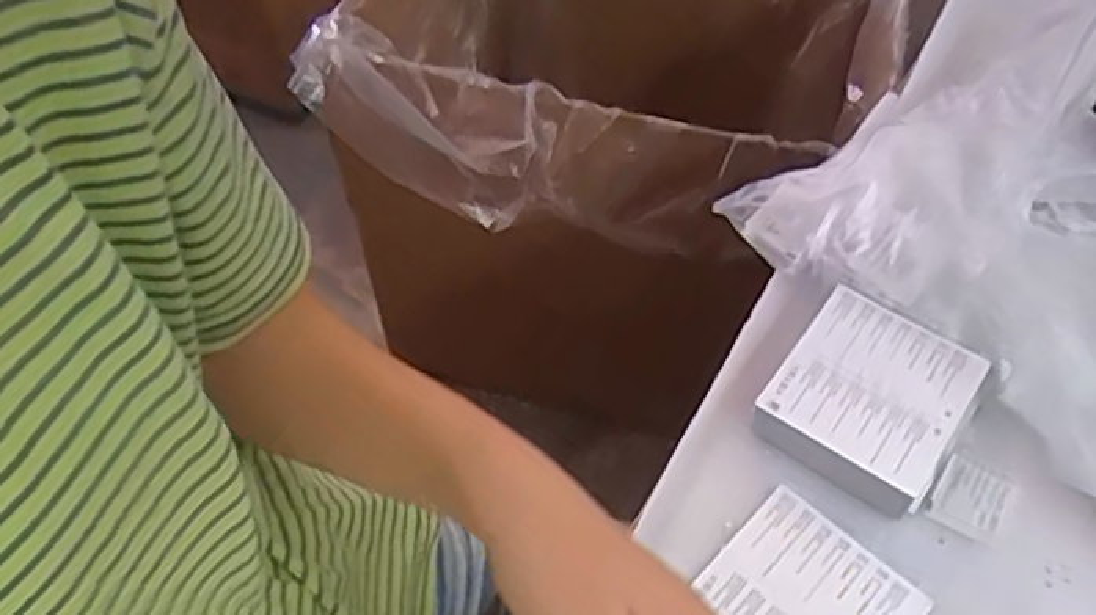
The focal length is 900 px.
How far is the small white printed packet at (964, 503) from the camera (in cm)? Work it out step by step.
Edge pixels: (937, 481), (1005, 513)
Actual size ≈ 3.9 cm
Size in pixels = √((1005 − 937)² + (513 − 481)²) = 75 px
Depth = focal length × actual size / size in pixels = 900 × 3.9 / 75 = 46.8 cm
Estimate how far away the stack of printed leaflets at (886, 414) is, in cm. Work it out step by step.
Edge pixels: (784, 360), (948, 454)
Actual size ≈ 10.3 cm
Size in pixels = √((948 − 784)² + (454 − 360)²) = 189 px
Depth = focal length × actual size / size in pixels = 900 × 10.3 / 189 = 49.0 cm
